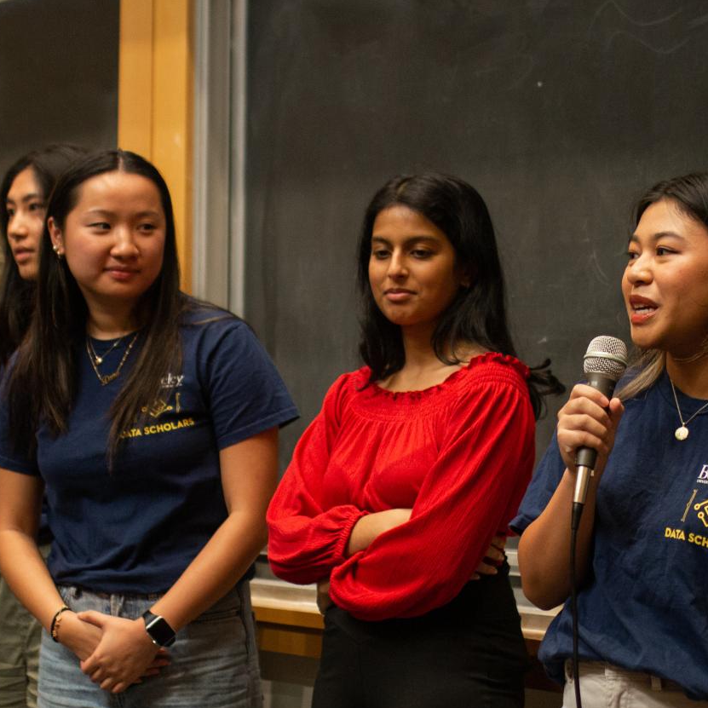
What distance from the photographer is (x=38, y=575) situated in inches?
83.3

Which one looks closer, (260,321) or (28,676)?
(28,676)

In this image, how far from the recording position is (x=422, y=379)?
2011 mm

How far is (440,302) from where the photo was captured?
201 centimetres

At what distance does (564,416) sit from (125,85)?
6.85 ft

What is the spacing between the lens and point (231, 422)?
206 cm

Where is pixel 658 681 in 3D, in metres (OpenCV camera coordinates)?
(0.40, 0.43, 1.54)

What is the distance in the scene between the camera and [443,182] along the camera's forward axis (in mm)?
2021

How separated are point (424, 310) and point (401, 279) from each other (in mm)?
66

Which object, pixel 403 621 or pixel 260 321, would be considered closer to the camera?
pixel 403 621

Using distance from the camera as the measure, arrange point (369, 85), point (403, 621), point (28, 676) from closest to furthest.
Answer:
point (403, 621) → point (28, 676) → point (369, 85)

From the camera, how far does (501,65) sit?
267 centimetres

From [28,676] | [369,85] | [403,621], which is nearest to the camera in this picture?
[403,621]

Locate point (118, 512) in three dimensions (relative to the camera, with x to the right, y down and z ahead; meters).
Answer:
(-0.41, 0.28, 2.06)

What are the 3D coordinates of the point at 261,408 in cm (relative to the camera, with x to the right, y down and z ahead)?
(-16, 10, 207)

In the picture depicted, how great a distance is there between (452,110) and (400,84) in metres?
0.18

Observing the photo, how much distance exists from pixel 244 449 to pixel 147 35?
156 cm

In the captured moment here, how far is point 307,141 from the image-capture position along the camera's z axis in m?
3.03

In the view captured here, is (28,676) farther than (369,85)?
No

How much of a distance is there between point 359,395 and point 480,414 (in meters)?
0.30

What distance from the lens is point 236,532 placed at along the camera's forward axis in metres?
2.01

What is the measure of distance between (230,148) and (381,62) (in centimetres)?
50

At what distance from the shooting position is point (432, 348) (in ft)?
6.68
